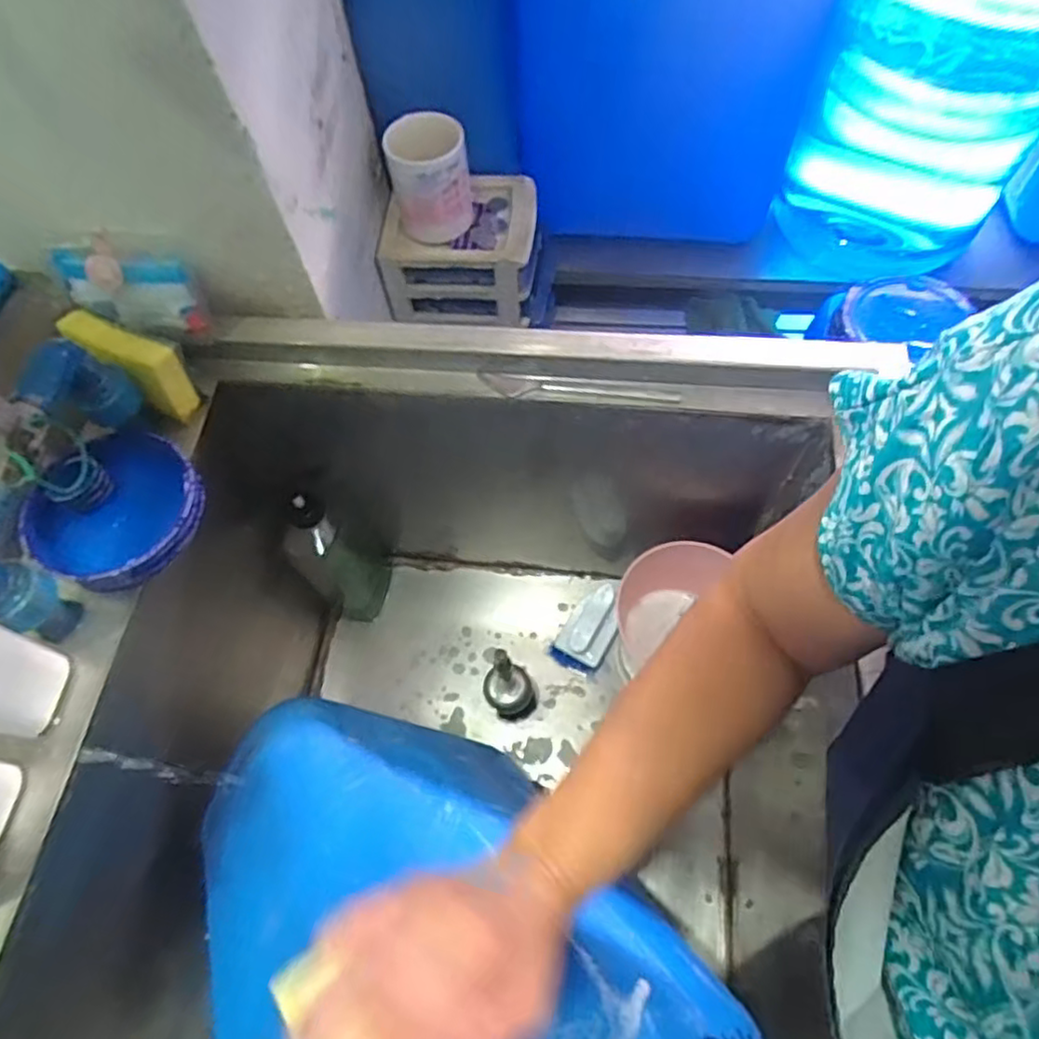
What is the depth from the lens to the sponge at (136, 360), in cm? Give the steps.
Edges: (71, 310), (199, 409)
Actual span across the line of sight ~ 12.9 cm
Span in the image = sqrt((199 - 71)**2 + (409 - 310)**2) = 162 px
Focal length ~ 660 px
Distance from the camera = focal length * actual span / span in the image = 660 * 12.9 / 162 = 52.6 cm
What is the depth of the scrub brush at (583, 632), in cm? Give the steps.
Edges: (613, 582), (563, 664)
Actual span across the line of sight ~ 11.7 cm
Span in the image = sqrt((613 - 563)**2 + (664 - 582)**2) = 96 px
Distance from the camera = focal length * actual span / span in the image = 660 * 11.7 / 96 = 80.4 cm
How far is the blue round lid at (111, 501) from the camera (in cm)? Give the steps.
Edges: (48, 572), (175, 445)
Actual span across the line of sight ~ 13.7 cm
Span in the image = sqrt((175 - 48)**2 + (572 - 445)**2) = 180 px
Distance from the camera = focal length * actual span / span in the image = 660 * 13.7 / 180 = 50.2 cm
